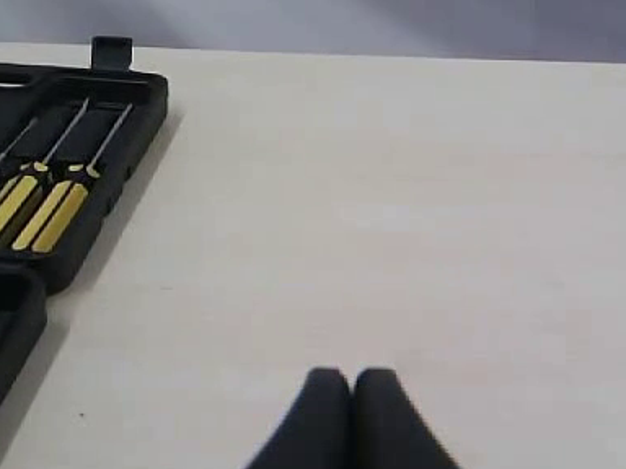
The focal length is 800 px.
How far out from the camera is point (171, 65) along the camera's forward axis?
2.073ft

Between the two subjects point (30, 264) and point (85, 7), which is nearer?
point (30, 264)

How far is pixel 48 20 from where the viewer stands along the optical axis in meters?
0.878

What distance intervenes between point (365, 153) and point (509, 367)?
200 mm

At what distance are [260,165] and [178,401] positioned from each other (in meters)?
0.200

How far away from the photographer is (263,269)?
1.374 feet

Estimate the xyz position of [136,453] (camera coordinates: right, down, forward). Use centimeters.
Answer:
(-7.0, 8.7, 32.2)

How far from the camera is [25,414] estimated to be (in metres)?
0.338

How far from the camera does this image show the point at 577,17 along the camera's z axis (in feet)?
2.725

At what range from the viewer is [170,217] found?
0.459 metres

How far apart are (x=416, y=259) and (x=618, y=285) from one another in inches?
4.06

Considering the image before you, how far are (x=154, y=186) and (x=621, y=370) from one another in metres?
0.280

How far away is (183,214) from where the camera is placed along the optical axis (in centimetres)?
46.2

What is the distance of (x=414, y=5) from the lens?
847 millimetres

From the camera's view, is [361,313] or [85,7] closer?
[361,313]

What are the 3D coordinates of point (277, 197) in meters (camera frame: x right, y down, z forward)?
(-0.021, -0.022, 0.475)

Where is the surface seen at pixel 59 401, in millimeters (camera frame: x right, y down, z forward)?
(-107, 71, 344)

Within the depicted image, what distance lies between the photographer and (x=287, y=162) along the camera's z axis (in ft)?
1.676

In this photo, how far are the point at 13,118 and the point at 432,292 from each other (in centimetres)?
26.8

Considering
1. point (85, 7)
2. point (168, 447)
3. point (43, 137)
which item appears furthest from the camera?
point (85, 7)

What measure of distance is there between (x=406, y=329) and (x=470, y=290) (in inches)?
1.80

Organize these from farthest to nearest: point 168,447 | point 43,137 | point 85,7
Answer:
point 85,7
point 43,137
point 168,447
